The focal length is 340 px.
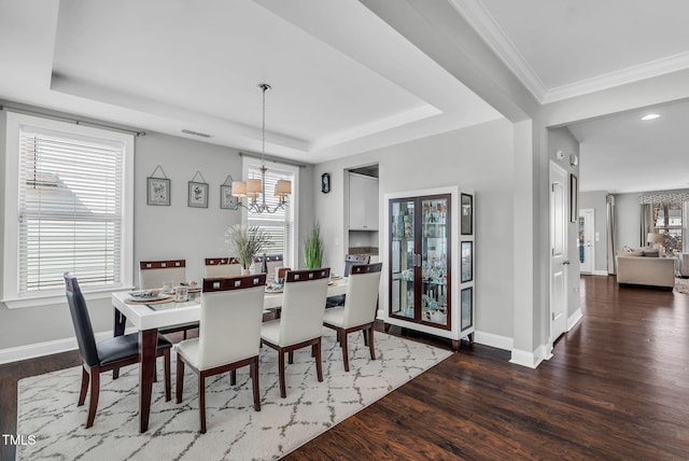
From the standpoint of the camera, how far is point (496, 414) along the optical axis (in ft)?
7.71

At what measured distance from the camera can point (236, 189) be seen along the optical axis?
3.27 meters

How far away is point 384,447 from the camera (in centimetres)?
199

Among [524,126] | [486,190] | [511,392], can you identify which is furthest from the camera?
[486,190]

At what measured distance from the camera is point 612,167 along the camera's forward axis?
662 centimetres

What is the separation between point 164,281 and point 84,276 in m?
1.03

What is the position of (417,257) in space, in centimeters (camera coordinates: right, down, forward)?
(86, 32, 397)

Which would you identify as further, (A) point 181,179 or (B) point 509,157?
(A) point 181,179

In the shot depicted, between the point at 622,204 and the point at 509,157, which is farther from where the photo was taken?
the point at 622,204

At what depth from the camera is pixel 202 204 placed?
4.55 metres

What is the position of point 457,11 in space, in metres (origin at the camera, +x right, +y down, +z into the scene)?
(0.66, -1.28, 1.97)

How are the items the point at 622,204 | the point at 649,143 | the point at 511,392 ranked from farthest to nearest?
1. the point at 622,204
2. the point at 649,143
3. the point at 511,392

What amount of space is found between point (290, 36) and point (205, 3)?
0.58 meters

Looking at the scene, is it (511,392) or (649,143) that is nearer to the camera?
(511,392)

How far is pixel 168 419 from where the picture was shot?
2.25 metres

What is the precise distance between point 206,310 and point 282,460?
0.96m

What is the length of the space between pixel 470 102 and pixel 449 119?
38 centimetres

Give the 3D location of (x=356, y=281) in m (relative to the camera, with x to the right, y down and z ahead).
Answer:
(0.11, 0.47, 3.07)

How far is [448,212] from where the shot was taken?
144 inches

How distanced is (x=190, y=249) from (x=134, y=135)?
1.52 m

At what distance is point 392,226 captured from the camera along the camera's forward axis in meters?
4.27

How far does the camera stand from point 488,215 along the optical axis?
3.79 metres

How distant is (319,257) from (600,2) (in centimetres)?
444
